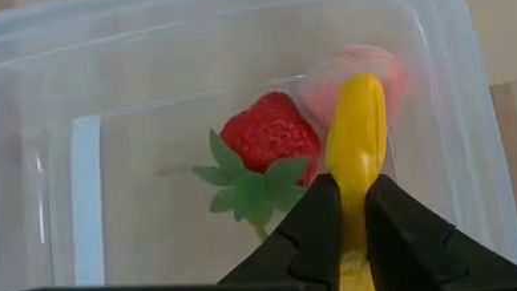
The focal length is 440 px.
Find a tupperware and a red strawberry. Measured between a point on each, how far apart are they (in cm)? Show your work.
Tupperware: pixel (17, 81), depth ≈ 15.3 cm
Red strawberry: pixel (270, 137), depth ≈ 12.6 cm
Offset in the image plane ≈ 9.5 cm
Depth offset = 15.3 - 12.6 = 2.7 cm
Total distance = √(offset in the image plane² + depth offset²) = √(9.5² + 2.7²) = 9.9 cm
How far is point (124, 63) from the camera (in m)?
0.16
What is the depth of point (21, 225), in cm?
16.6
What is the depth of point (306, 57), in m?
0.16
